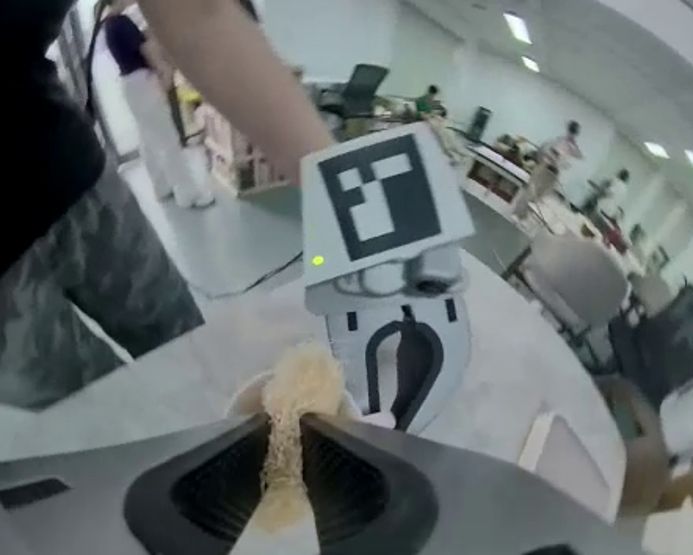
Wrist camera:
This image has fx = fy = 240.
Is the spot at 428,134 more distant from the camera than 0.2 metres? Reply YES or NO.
NO

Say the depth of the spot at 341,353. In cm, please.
It's 15.2 centimetres away.

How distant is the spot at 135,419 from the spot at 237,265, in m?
My estimate is 1.073 metres.

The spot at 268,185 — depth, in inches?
Estimated at 63.9 inches.

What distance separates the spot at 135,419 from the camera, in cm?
Roughly 14.1 centimetres.

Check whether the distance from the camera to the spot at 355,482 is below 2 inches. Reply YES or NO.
NO

